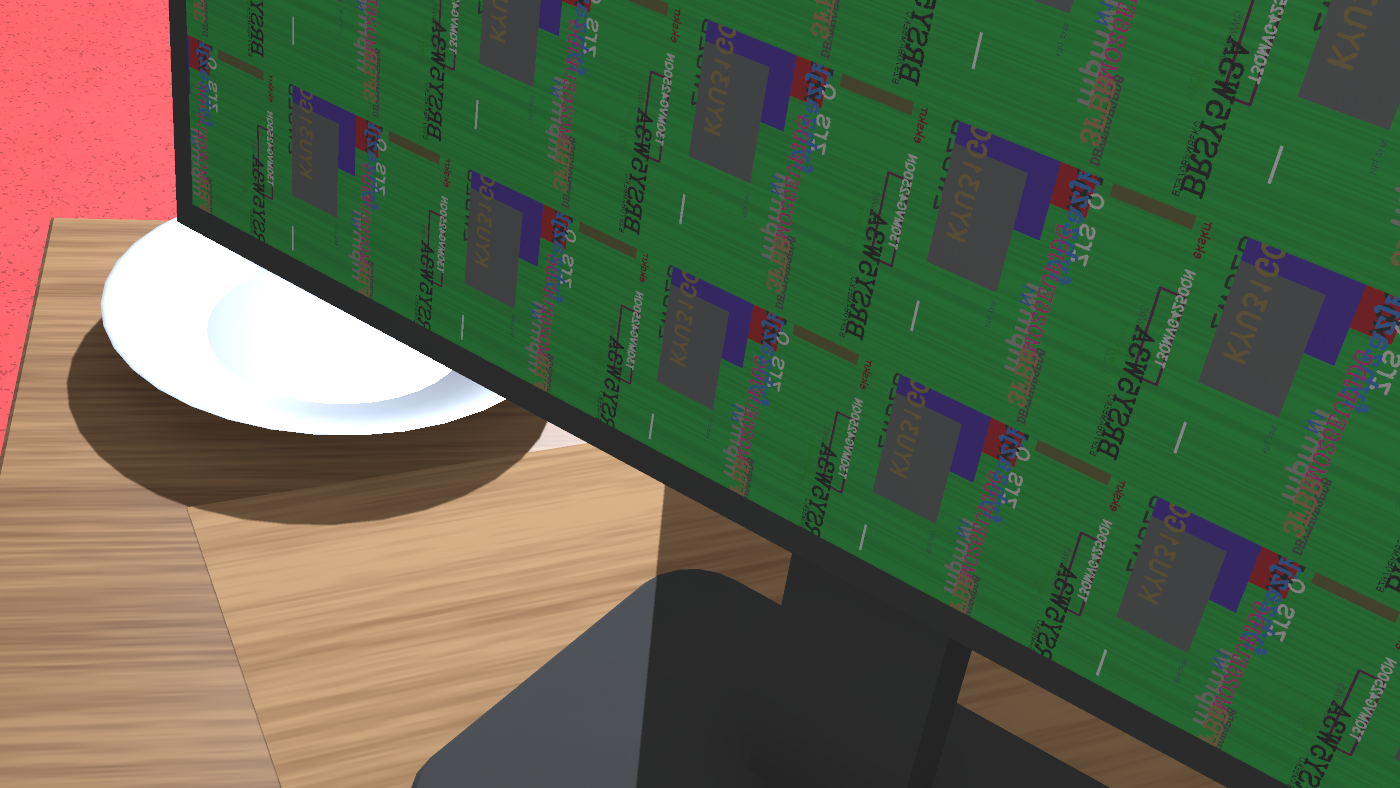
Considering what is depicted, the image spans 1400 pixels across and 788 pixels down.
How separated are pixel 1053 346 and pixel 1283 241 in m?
0.07

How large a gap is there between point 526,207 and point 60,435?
278 millimetres

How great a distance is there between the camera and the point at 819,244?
482 millimetres

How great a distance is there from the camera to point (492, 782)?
22.95 inches

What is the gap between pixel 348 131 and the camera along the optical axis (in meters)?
0.57

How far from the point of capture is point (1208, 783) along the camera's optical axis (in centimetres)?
64.0

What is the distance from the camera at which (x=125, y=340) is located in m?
0.74

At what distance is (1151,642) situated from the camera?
18.63 inches

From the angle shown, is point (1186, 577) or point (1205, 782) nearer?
point (1186, 577)

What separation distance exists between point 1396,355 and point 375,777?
1.148 feet

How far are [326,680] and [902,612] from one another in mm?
218

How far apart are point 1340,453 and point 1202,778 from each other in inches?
10.04

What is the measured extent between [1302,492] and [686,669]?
26.6 centimetres

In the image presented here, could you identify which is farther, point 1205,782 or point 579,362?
point 1205,782

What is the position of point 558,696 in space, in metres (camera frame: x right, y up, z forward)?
(-0.049, -0.104, 0.619)

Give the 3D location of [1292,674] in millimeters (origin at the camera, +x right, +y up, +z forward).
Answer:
(149, -70, 452)

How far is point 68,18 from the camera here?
2410 millimetres

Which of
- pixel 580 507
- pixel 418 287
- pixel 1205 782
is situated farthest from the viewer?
pixel 580 507

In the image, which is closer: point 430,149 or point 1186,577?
point 1186,577

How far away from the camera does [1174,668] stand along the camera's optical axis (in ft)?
1.55

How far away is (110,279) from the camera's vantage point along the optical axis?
0.78 m

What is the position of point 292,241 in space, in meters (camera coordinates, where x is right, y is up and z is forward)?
(-0.138, 0.052, 0.610)

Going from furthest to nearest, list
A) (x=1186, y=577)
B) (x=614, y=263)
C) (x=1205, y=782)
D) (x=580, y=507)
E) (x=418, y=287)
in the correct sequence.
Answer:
(x=580, y=507) → (x=1205, y=782) → (x=418, y=287) → (x=614, y=263) → (x=1186, y=577)
